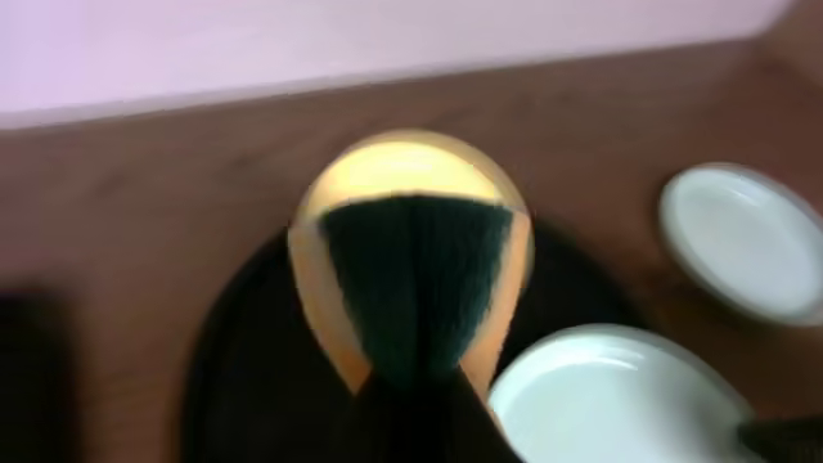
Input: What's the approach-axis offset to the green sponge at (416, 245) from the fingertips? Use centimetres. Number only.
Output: 0.9
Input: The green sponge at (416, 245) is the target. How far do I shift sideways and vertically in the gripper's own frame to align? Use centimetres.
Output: right: 0.1, up: 3.0
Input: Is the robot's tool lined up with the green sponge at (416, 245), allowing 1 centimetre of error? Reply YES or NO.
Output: NO.
